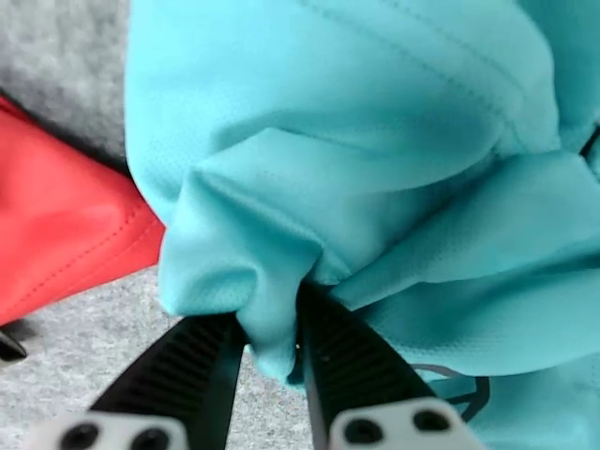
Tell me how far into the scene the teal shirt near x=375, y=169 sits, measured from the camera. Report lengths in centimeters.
10.3 cm
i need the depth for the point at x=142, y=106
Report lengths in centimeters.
9.8 cm
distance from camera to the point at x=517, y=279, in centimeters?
11.9 cm
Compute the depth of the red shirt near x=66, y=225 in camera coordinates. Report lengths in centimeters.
11.2 cm
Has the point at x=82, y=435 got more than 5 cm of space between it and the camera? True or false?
true
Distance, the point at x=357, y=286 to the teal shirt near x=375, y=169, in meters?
0.035 m
